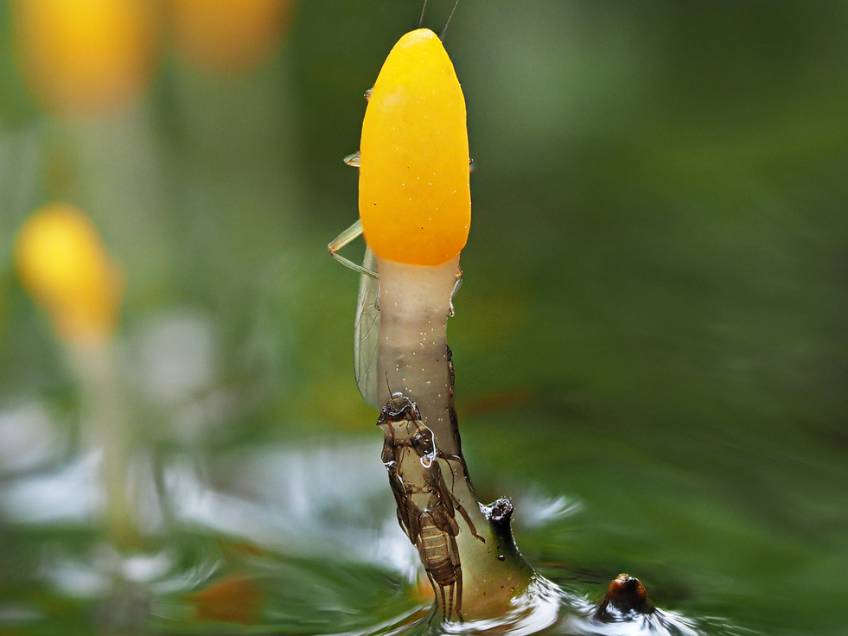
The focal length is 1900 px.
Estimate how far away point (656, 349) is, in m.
0.096
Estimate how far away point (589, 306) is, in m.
0.103
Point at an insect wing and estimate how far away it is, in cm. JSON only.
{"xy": [368, 333], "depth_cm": 7.5}
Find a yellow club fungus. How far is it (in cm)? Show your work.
Position in the image: (419, 324)
Edges: (424, 3), (451, 619)
Size in pixels = √((451 - 424)² + (619 - 3)²) = 617 px
Actual size ≈ 2.3 cm
Depth = focal length × actual size / size in pixels = 1900 × 2.3 / 617 = 7.1 cm
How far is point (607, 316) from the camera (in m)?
0.101
